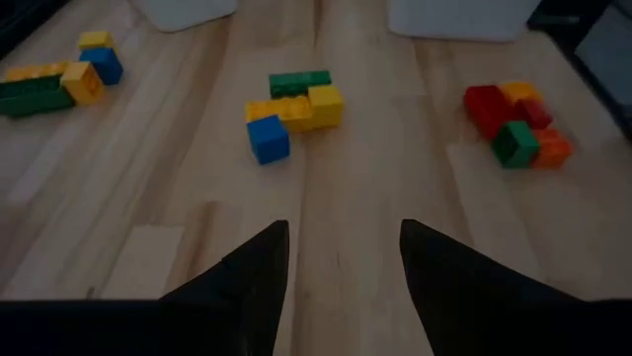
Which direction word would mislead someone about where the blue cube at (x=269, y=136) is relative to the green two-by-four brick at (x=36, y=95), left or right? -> left
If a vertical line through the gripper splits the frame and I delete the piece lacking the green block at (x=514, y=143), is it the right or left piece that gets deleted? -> left
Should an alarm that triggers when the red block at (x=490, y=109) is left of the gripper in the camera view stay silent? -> yes
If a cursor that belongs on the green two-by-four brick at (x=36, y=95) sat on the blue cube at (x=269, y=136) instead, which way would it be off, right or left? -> right
